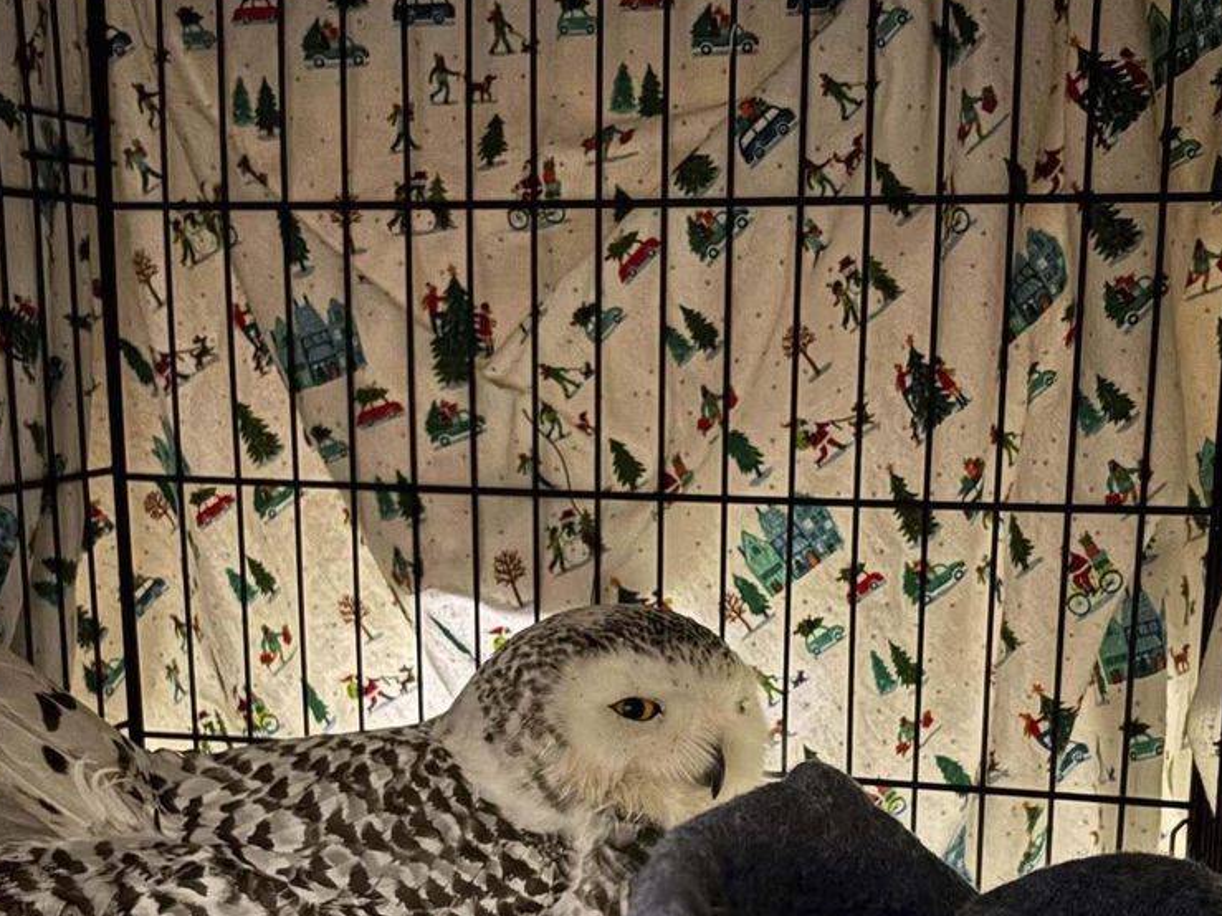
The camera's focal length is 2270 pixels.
* **measured depth of the wire mesh panel at pixel (692, 316):** 1.31 metres
* **pixel (219, 614) camera distance:** 1.43 metres
* **measured distance the wire mesh panel at pixel (692, 316) to pixel (331, 85):** 0.25 metres
* **pixel (1012, 43) distance from viewpoint:** 1.22 metres
